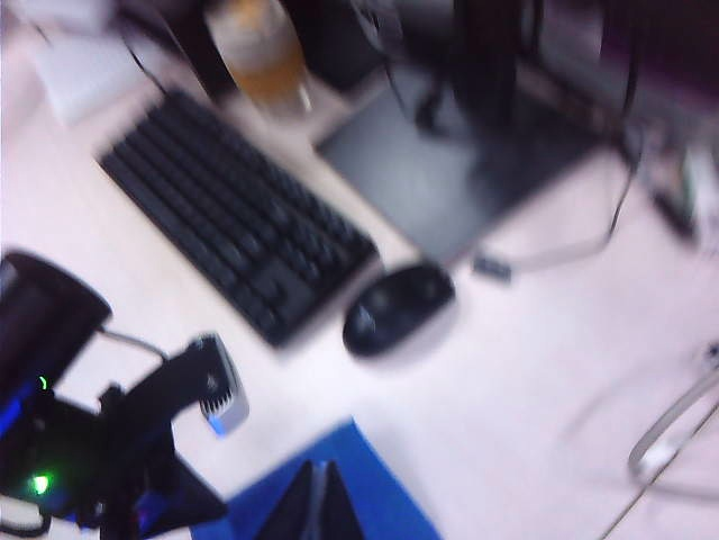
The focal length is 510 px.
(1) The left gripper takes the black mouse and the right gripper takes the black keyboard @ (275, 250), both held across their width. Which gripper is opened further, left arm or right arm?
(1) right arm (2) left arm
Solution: (1)
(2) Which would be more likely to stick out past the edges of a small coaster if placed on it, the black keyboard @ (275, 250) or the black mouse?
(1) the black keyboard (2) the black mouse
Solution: (1)
